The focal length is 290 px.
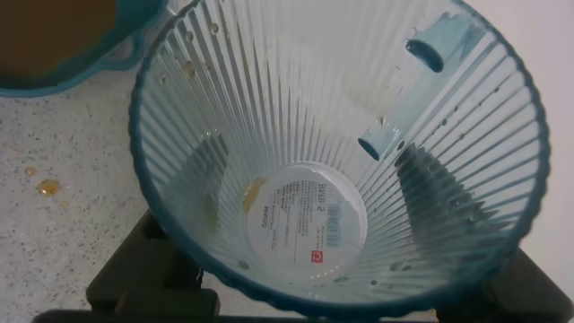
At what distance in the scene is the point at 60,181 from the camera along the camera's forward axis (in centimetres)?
28.4

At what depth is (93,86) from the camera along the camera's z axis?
12.10 inches

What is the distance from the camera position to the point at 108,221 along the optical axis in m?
0.311

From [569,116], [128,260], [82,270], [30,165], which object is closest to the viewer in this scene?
[128,260]

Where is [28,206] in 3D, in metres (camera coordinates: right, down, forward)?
(-0.238, 0.039, 0.267)

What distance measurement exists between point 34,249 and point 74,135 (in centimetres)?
11.3

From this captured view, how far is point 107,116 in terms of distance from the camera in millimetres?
315

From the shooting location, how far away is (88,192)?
0.300 meters

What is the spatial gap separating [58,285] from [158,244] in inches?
11.47

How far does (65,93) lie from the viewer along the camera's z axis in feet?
0.953

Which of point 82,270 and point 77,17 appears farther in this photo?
point 82,270

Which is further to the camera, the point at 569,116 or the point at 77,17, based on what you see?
the point at 569,116

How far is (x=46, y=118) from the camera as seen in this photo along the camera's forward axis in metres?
0.279

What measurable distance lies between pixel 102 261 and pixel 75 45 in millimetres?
216

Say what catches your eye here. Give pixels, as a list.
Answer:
- cup (341,153)

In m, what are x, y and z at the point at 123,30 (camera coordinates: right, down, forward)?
(-0.151, -0.125, 0.270)

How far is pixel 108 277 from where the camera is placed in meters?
0.067

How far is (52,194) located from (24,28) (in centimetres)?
15.0
